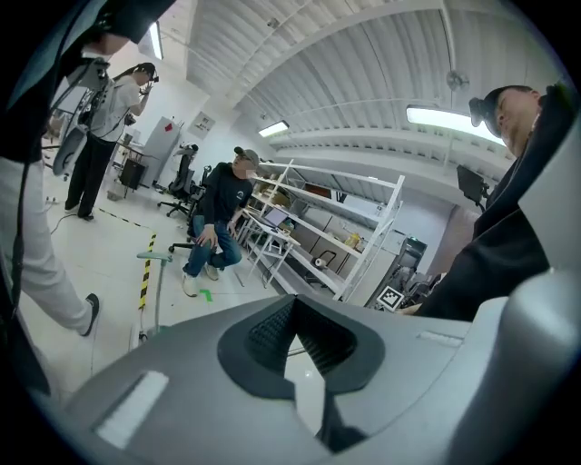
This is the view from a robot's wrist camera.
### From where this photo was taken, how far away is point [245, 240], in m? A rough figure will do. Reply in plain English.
2.7 metres from the camera.

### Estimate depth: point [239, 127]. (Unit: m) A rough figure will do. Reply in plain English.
It's roughly 3.3 metres from the lens.

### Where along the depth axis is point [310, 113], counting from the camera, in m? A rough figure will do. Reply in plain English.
The camera is 2.2 metres from point [310, 113].

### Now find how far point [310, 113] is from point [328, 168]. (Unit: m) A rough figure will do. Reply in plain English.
Around 1.4 metres.

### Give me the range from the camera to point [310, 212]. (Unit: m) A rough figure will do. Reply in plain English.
It's roughly 4.2 metres from the lens.

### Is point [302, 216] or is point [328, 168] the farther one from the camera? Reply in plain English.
Probably point [302, 216].

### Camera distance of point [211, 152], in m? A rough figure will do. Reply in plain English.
Its depth is about 3.1 metres.

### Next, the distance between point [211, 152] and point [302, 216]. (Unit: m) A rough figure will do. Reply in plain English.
approx 3.3 metres

